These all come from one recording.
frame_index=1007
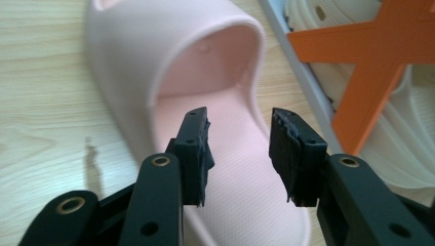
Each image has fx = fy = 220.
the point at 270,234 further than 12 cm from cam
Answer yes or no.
Yes
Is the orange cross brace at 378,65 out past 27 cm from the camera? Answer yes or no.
No
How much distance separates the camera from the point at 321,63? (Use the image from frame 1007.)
I'd estimate 22 cm.
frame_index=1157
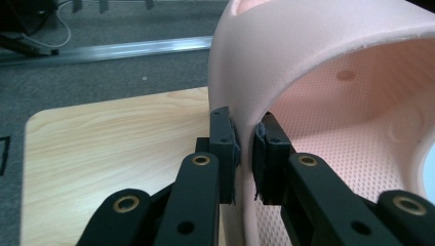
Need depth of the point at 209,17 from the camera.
Roughly 139 cm.
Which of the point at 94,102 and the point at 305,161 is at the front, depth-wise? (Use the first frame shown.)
It looks like the point at 305,161 is nearer.
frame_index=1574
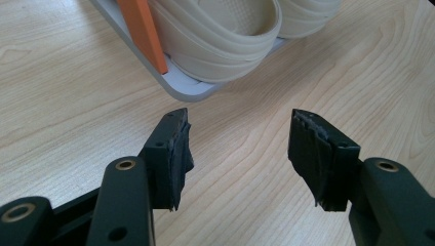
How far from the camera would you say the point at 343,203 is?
Close to 8 cm.
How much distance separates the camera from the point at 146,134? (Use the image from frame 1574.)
About 17 cm from the camera.
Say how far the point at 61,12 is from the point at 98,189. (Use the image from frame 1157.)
approx 134 cm
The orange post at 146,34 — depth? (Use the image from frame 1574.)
About 16 cm from the camera.
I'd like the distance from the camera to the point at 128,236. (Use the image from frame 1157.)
Its depth is about 5 cm.
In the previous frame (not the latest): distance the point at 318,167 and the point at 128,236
approx 6 cm
